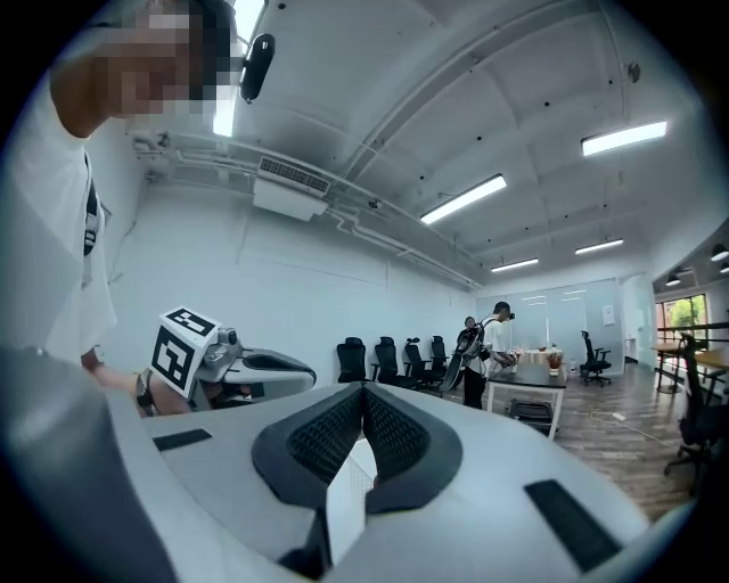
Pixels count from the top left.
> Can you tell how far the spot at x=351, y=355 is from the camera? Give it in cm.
Approximately 260.6 cm.
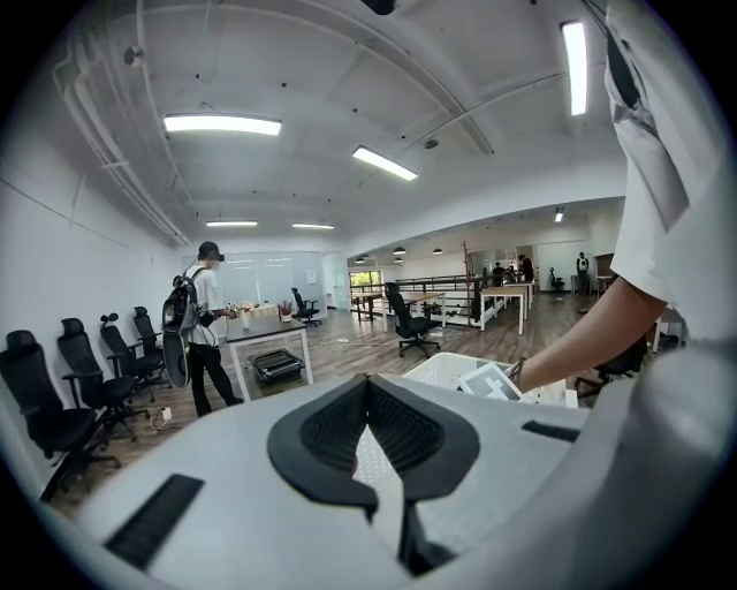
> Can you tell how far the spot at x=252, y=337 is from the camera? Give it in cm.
Approximately 152.8 cm.
